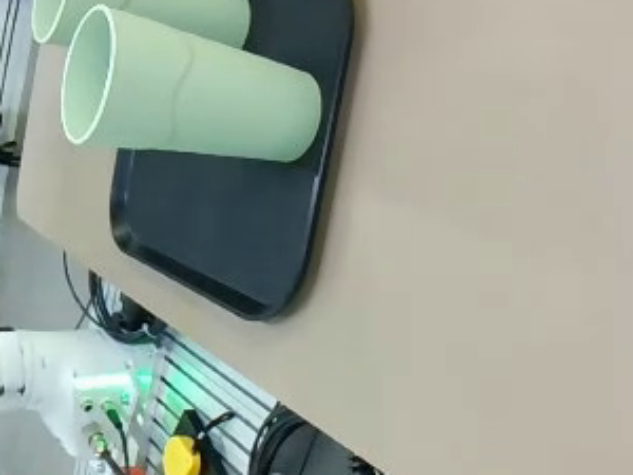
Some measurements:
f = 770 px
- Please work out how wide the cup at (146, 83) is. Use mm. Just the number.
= 72
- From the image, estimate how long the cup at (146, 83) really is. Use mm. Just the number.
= 171
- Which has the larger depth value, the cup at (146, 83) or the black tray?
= black tray
